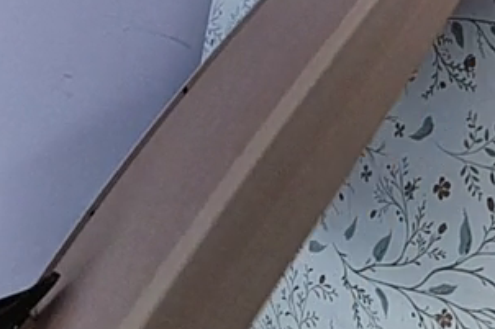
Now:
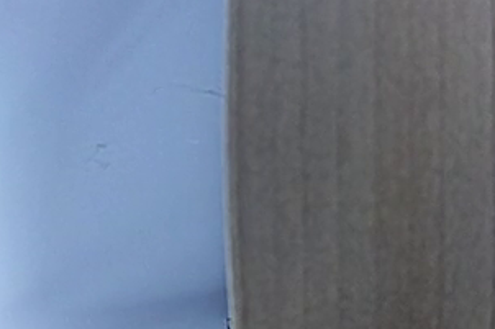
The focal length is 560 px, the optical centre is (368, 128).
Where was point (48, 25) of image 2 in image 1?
out of view
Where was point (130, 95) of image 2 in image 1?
[102, 31]
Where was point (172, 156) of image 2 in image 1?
[133, 92]
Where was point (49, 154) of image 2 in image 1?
[19, 77]
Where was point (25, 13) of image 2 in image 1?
out of view
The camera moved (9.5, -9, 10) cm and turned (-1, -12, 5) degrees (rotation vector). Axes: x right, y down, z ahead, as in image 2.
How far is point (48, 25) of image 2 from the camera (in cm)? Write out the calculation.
Match in image 1: out of view, so can't triangulate
Depth by eye ≈ 70.6 cm
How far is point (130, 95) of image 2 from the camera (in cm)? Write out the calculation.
Match in image 1: (102, 31)
Lens distortion: too large to triangulate
Depth by eye ≈ 77.1 cm
